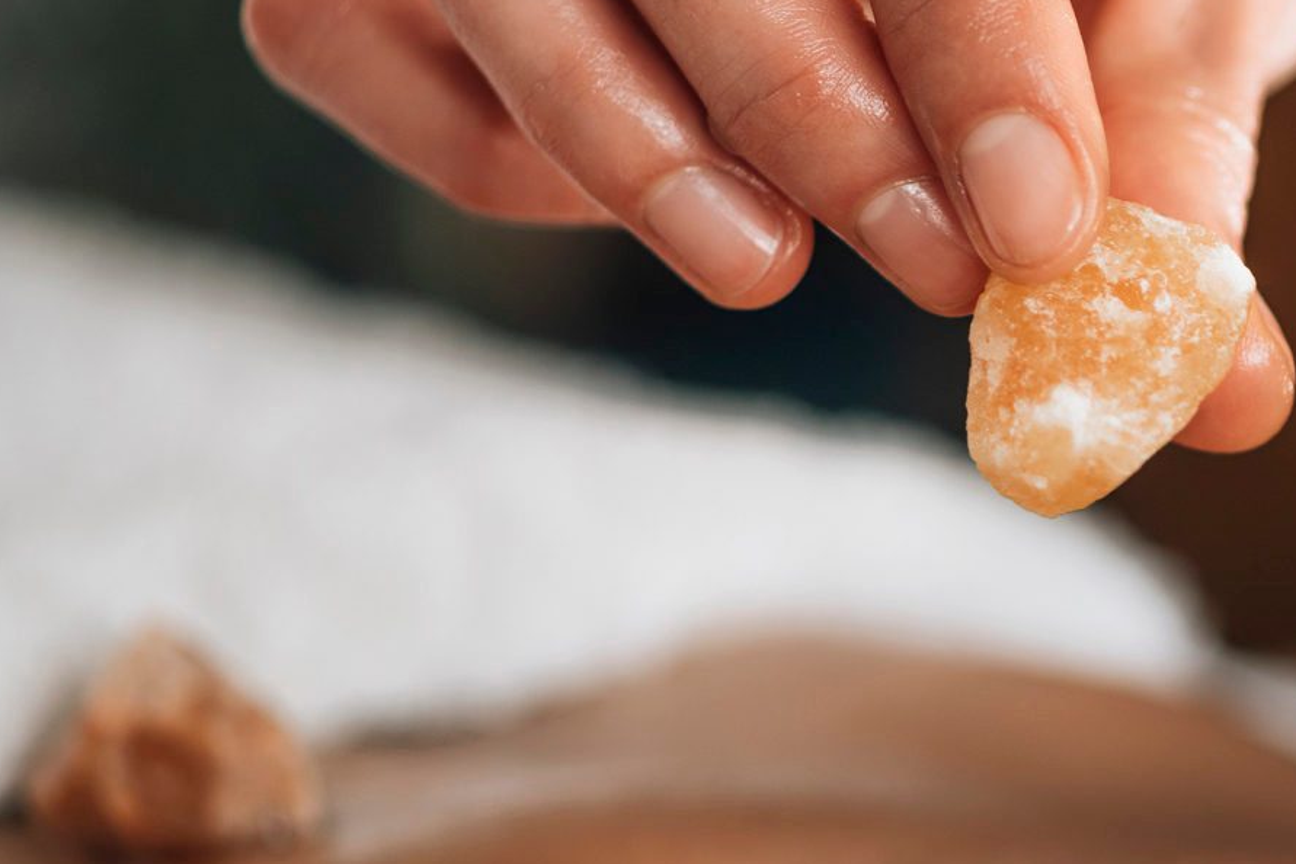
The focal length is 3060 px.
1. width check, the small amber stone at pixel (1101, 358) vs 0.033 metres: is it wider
No
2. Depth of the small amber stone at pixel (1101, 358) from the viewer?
10.5 inches
